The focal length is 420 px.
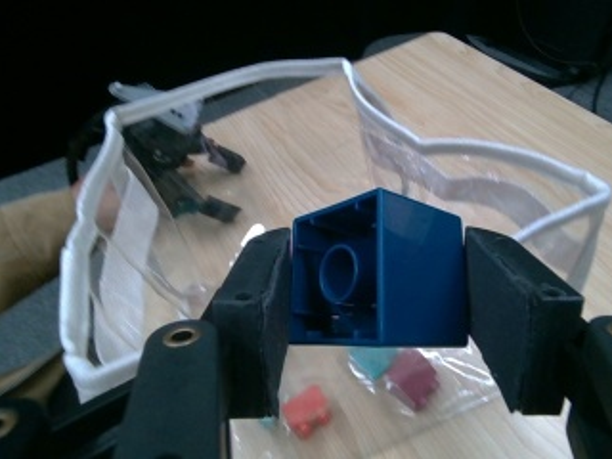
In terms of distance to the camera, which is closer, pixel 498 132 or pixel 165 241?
pixel 165 241

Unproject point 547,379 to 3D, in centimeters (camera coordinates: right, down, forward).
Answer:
(4.2, 2.6, 6.8)

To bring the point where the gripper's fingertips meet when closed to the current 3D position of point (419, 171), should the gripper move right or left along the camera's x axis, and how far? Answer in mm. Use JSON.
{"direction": "right", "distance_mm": 55}

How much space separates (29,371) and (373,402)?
0.34 metres

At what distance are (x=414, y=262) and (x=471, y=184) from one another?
18.7 centimetres

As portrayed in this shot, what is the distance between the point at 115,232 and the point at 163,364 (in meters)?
0.22

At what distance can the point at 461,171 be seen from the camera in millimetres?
248

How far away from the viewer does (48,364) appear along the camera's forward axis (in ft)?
1.46

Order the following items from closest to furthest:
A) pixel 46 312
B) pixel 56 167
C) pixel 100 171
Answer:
pixel 100 171, pixel 46 312, pixel 56 167

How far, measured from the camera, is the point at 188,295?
16.40 inches

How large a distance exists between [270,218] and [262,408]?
0.40 meters

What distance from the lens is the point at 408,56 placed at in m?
0.65

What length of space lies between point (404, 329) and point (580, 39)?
1.80m

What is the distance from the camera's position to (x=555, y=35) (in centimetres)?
147.7

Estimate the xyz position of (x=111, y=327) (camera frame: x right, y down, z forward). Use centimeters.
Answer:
(-10.5, 5.3, 23.4)

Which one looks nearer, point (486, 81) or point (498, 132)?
point (498, 132)

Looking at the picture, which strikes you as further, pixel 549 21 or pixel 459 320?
pixel 549 21

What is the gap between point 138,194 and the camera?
0.928 feet

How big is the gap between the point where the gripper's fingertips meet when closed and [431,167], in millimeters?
164

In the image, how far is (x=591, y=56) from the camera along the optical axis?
1.43 metres

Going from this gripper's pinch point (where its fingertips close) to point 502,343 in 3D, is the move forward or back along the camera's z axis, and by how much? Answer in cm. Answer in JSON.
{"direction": "back", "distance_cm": 3.5}

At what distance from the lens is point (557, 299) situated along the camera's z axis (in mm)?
65

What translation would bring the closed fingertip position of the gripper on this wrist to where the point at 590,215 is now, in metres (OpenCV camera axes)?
(0.106, -0.013, 0.061)

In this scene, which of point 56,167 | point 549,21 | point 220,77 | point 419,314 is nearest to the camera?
point 419,314

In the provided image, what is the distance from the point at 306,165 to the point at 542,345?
463 millimetres

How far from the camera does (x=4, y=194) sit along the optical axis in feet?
5.20

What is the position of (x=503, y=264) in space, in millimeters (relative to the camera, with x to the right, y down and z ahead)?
(39, 7, 78)
